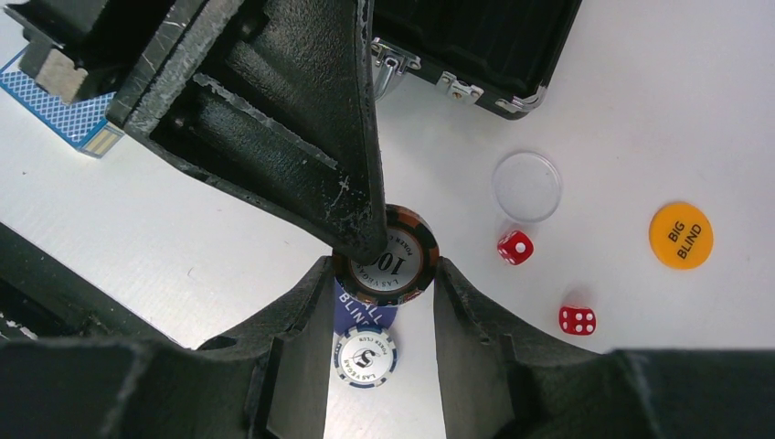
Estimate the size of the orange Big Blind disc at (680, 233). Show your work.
True size ≈ 5.0 cm
Edges: (680, 201), (680, 269)
Size in pixels = 269 − 201 = 68 px
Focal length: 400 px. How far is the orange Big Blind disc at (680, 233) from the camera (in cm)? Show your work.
Depth = focal length × true size / size in pixels = 400 × 5.0 / 68 = 29.4 cm
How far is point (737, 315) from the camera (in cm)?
29.0
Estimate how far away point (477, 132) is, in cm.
28.0
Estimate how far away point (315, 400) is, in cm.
9.1
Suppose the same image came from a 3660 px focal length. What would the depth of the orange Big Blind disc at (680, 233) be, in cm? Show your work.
Depth = focal length × true size / size in pixels = 3660 × 5.0 / 68 = 269.1 cm
